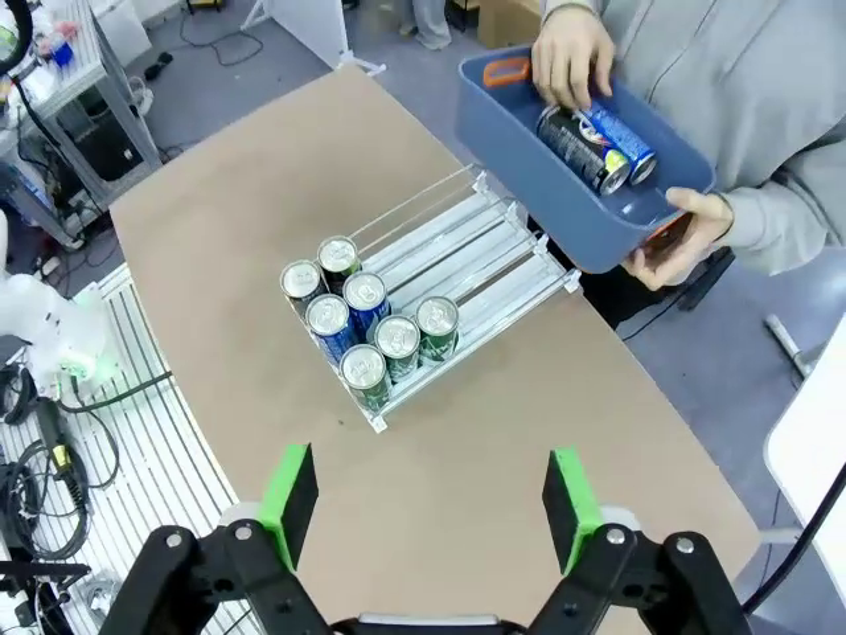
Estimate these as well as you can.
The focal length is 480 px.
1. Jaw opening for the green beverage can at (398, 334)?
approx. 4.7 cm
